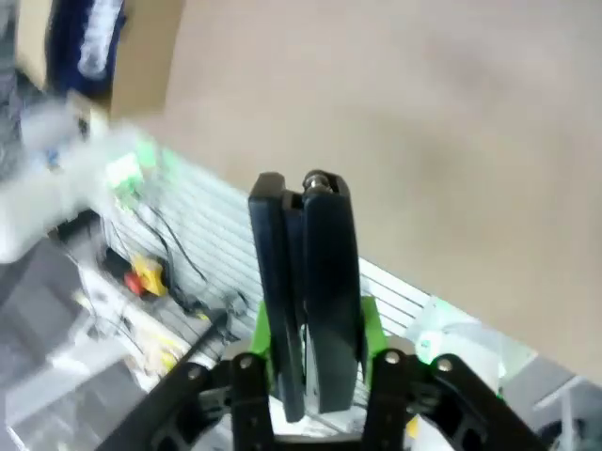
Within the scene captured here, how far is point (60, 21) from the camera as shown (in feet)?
0.871

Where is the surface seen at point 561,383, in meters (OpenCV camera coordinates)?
(1.265, 0.735, 1.173)

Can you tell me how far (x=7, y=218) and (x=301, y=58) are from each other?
1.665 feet

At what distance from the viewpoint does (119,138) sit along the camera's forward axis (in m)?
0.630

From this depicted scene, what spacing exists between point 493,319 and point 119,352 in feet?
2.908

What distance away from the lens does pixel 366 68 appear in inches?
10.68

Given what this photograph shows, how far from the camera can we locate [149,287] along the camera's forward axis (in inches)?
30.41

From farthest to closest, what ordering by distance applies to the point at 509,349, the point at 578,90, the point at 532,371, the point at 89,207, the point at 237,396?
the point at 532,371 > the point at 89,207 > the point at 509,349 > the point at 578,90 > the point at 237,396

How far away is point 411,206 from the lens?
316mm

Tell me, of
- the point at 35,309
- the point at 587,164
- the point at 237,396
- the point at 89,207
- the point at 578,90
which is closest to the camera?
the point at 237,396

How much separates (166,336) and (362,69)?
28.78 inches

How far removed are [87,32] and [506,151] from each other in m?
0.482

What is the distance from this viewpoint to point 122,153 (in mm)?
626

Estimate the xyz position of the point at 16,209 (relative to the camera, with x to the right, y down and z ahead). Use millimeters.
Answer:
(-472, -39, 419)

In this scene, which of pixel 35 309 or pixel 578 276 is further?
pixel 35 309

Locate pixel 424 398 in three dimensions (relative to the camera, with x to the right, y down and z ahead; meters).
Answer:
(0.041, 0.055, 0.097)

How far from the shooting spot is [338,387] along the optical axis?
13.7 cm

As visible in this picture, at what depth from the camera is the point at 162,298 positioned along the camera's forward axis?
81.8 centimetres

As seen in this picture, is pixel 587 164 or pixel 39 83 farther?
pixel 39 83

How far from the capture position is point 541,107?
218 millimetres

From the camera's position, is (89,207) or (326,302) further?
(89,207)

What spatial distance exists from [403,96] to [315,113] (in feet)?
0.288

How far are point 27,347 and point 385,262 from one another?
147.41 inches
